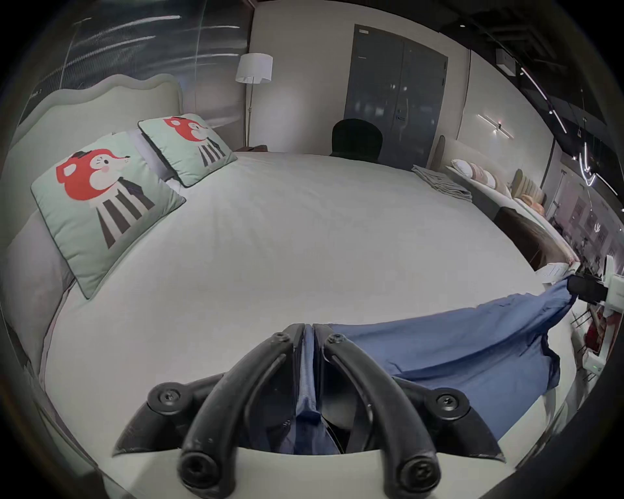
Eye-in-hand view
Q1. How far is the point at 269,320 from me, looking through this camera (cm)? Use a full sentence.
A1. The distance from the camera to the point at 269,320 is 24.5 cm.

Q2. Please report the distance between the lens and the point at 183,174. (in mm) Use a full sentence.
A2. In this image, the depth of the point at 183,174 is roughly 566 mm.

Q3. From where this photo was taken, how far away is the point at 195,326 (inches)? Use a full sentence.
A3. Along the camera's viewing axis, the point at 195,326 is 8.6 in out.

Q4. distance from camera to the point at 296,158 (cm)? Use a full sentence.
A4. The distance from the camera to the point at 296,158 is 95.0 cm.

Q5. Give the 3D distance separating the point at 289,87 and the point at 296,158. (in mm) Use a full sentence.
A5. The straight-line distance between the point at 289,87 and the point at 296,158 is 1801 mm.

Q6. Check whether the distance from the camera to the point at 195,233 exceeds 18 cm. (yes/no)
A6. yes

